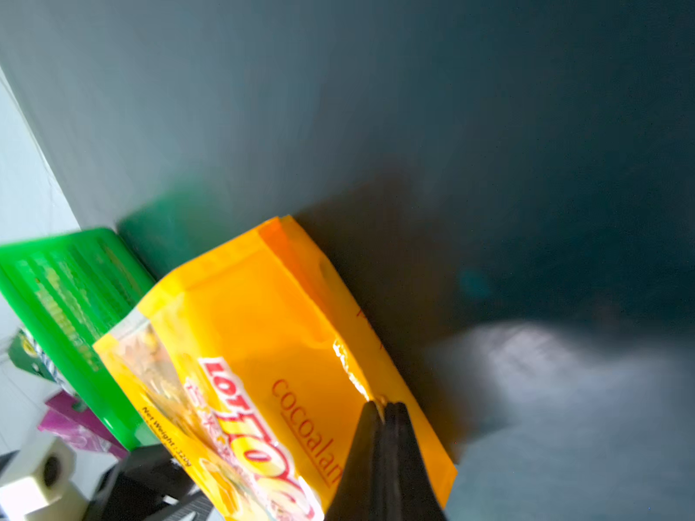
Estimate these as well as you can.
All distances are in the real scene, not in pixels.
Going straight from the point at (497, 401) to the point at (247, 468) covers 9.5 centimeters.
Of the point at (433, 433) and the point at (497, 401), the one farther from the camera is the point at (433, 433).
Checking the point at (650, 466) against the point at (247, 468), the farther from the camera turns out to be the point at (247, 468).
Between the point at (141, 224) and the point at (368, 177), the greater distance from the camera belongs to the point at (141, 224).
